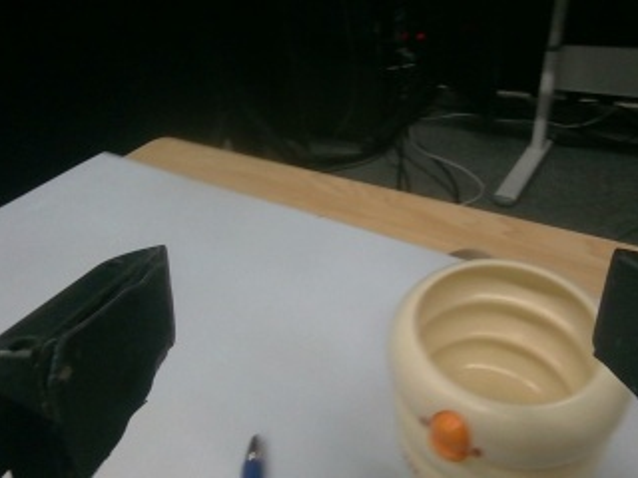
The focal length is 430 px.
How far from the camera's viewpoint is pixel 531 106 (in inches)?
73.08

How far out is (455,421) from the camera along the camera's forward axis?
16.3 cm

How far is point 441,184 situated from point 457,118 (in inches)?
21.29

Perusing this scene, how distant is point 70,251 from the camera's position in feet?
1.53

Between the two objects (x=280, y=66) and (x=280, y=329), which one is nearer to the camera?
(x=280, y=329)

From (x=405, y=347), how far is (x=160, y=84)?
1368mm

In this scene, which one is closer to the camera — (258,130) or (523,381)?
(523,381)

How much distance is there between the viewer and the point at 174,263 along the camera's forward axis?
0.42 m

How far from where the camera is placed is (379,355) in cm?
30.2

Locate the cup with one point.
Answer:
(503, 397)

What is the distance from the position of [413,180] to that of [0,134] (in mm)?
1225

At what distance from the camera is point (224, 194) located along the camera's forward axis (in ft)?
1.67

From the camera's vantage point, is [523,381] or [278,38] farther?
[278,38]

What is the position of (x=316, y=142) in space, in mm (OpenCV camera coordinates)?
(-10, -379, 1704)

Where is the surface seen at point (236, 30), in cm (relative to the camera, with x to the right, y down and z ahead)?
(-27.9, -70.8, 148.0)

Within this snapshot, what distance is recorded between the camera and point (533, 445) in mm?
156

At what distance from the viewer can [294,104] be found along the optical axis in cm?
160.8

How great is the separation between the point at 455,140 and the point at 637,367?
182.8 cm
